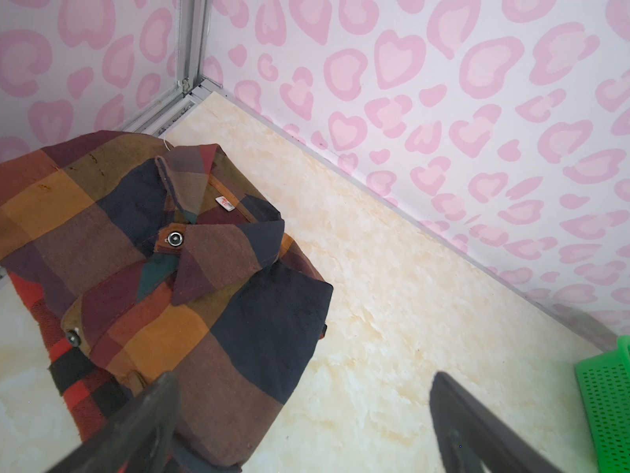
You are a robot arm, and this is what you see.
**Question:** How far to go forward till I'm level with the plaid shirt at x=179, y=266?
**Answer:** Around 11.7 cm to go.

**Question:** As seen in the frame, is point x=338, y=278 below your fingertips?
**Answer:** No.

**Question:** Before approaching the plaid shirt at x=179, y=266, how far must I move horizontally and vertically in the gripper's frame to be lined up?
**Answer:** It's 9.5 cm to the left and 2.6 cm down.

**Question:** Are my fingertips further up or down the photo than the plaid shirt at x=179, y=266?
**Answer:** The fingertips are further down in the photo.

